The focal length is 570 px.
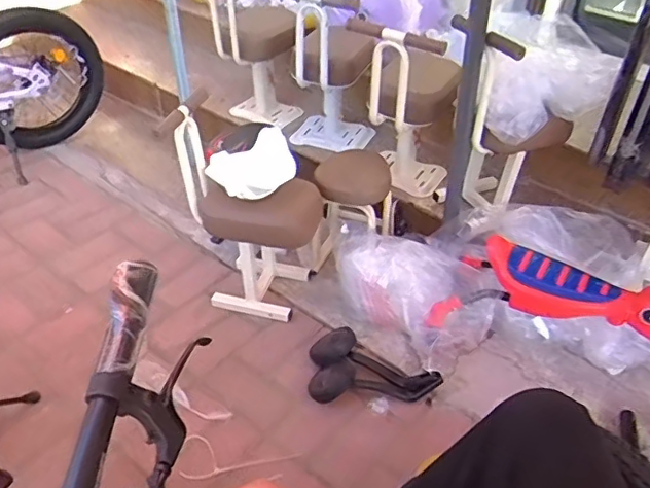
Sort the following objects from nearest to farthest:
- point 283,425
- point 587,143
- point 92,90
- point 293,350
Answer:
1. point 283,425
2. point 293,350
3. point 587,143
4. point 92,90

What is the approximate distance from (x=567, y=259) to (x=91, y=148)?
1.57 metres

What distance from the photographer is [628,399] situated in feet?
3.92

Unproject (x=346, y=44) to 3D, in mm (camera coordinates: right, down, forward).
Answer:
(59, -559, 1610)

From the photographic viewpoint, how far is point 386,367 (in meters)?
1.26

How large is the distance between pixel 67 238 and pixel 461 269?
3.462 ft

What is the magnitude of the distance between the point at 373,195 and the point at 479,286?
0.32m

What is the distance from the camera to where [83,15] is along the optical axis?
2565 mm

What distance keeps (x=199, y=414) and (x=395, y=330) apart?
47.4 centimetres

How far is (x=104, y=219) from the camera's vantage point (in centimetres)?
165.9

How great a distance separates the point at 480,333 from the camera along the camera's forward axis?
117.6cm

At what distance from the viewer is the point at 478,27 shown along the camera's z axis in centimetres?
116.9

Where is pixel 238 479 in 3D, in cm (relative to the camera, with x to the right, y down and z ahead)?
(-15.9, 42.9, 104.9)

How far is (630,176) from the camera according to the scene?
1.35 meters

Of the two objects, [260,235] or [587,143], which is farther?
[587,143]

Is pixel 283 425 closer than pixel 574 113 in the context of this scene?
Yes

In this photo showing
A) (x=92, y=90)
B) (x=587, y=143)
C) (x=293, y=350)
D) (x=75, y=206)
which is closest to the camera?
(x=293, y=350)

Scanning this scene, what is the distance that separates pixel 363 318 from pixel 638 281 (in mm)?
616

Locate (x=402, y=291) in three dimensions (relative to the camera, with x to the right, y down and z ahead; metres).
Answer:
(0.167, 0.103, 1.232)

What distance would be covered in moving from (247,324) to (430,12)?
1.28 m

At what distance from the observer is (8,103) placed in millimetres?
1731

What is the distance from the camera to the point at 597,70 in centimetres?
123.3
